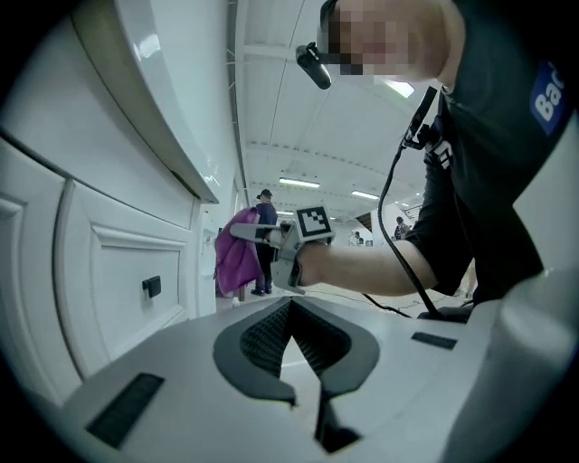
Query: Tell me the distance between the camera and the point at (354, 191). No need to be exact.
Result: 428 centimeters.
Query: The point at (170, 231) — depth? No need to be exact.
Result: Around 21 centimeters.
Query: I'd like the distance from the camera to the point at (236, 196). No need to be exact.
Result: Somewhere near 410 centimeters.
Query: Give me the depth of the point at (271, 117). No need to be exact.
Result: Close to 205 centimeters.
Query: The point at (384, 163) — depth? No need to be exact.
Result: Roughly 306 centimeters.
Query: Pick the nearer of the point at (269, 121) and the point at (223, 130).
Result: That would be the point at (223, 130).
